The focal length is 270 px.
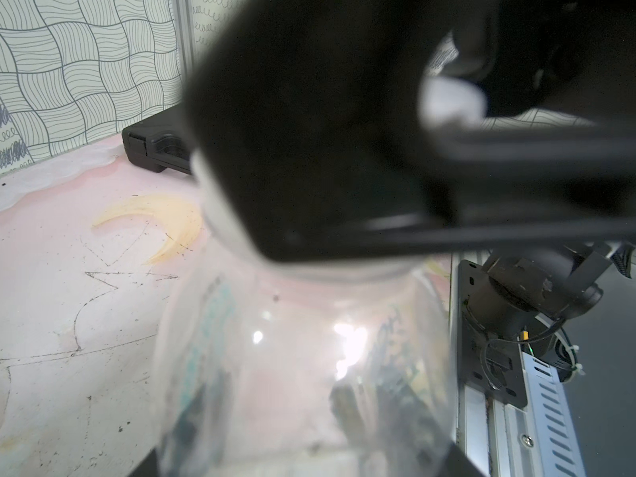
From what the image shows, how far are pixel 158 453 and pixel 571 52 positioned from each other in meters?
0.13

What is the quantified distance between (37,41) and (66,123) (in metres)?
0.13

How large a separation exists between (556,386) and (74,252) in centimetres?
62.3

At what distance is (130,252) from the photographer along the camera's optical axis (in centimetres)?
35.5

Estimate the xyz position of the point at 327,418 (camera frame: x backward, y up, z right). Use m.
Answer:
(-0.061, -0.038, 0.002)

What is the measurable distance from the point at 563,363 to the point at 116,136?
845mm

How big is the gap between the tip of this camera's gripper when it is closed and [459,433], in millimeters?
276

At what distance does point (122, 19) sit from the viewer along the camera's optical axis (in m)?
0.51

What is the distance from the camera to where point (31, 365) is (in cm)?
24.5

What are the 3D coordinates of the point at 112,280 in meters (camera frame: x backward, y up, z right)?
(-0.321, -0.048, -0.258)

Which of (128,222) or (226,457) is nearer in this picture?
(226,457)

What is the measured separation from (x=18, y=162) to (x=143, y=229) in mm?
303

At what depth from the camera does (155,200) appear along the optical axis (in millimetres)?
432

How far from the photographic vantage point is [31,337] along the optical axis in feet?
0.85

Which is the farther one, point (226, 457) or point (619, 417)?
point (619, 417)

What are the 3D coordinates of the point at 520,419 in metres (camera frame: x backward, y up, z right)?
(-0.303, -0.181, 0.215)

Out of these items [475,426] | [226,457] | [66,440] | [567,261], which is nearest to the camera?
[226,457]

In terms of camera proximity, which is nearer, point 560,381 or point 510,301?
point 510,301

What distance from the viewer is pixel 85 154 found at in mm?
483

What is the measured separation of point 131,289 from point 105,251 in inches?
3.13

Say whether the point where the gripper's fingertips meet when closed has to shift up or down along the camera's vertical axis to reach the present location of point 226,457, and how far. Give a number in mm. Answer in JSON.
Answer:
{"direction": "down", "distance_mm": 22}

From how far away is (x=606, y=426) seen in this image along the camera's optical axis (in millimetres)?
317

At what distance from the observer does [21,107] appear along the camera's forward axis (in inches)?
16.51

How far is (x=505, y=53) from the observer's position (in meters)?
0.07

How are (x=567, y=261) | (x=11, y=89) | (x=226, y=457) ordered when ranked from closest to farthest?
(x=226, y=457) → (x=567, y=261) → (x=11, y=89)

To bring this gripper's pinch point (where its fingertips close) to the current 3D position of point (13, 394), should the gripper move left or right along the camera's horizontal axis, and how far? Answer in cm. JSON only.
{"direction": "left", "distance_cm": 26.8}

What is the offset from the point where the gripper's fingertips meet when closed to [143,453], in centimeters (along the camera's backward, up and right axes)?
(-12.5, -12.1, -14.2)
